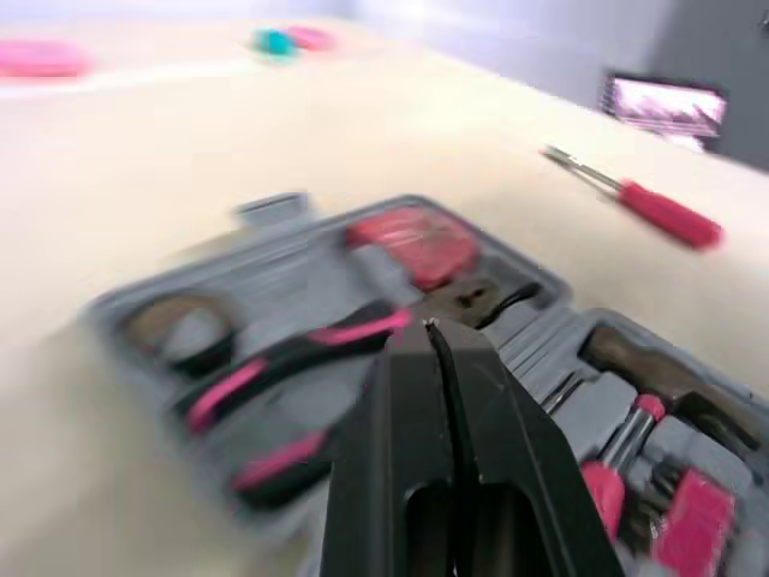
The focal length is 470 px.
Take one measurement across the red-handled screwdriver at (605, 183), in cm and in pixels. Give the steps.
Physical size ≈ 17.3 cm
Edges: (542, 151), (718, 242)
Size in the image = √((718 − 542)² + (242 − 151)²) = 198 px
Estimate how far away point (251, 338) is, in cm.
18.6
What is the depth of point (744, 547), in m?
0.147
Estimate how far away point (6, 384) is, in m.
0.166
